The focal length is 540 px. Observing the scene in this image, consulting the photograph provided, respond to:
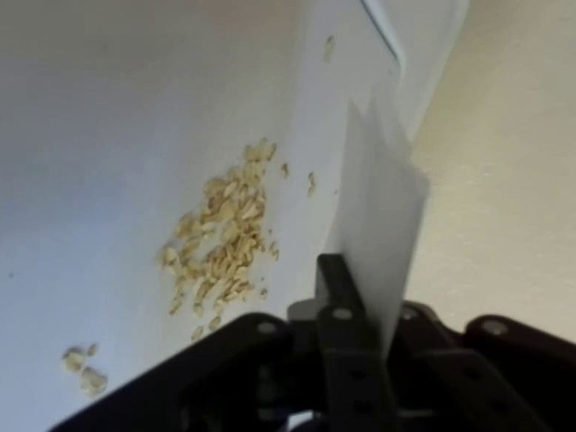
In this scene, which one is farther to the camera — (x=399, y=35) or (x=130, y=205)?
(x=399, y=35)

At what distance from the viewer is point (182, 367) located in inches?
4.03

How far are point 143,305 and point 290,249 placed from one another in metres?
0.113

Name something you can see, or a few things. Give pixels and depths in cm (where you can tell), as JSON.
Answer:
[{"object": "sheet", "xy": [380, 214]}, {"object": "worktop", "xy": [47, 207], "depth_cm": 11.9}]

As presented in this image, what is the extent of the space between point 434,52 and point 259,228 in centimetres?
22.0

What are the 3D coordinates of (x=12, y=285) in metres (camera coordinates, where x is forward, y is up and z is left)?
(0.118, -0.016, 0.063)

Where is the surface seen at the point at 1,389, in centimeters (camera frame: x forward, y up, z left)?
(12.7, -4.3, 7.1)

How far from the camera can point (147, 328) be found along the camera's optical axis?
0.177m

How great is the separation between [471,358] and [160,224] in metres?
0.096

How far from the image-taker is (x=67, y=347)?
0.471 feet

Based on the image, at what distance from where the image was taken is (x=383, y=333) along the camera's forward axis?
123mm

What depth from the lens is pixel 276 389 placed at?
0.397 ft

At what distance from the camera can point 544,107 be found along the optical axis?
44.5cm

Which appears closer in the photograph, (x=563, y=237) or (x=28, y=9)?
(x=28, y=9)

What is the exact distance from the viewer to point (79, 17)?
11.0 cm

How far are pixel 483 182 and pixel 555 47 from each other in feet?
0.372

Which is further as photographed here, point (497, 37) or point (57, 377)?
point (497, 37)

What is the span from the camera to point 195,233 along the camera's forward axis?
182 millimetres
